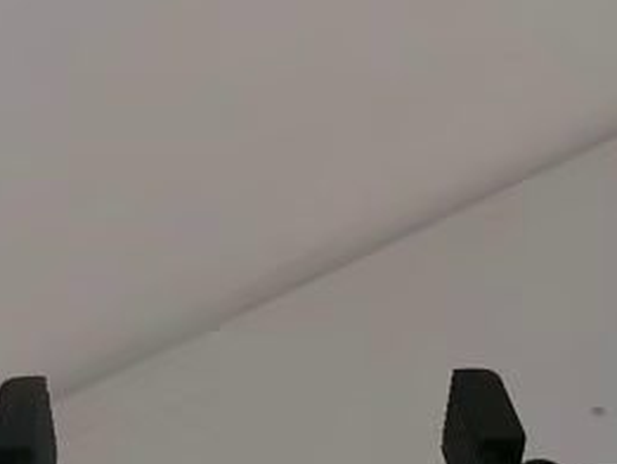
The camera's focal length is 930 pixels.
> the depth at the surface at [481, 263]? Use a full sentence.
The camera is separated from the surface at [481, 263] by 16.4 in.
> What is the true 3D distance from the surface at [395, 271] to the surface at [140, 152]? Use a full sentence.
From the surface at [395, 271] to the surface at [140, 152] it is 5.0 in.
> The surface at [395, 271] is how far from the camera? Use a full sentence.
The surface at [395, 271] is at a depth of 16.2 in.
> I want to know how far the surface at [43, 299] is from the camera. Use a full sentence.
The surface at [43, 299] is at a depth of 13.7 in.
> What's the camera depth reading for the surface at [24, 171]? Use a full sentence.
From the lens, the surface at [24, 171] is about 12.8 in away.
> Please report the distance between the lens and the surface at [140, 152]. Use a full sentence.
The estimated depth of the surface at [140, 152] from the camera is 14.1 in.
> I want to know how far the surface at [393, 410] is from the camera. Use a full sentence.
The distance between the lens and the surface at [393, 410] is 12.8 in.
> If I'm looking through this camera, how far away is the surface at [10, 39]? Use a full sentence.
The distance from the camera to the surface at [10, 39] is 12.0 in.
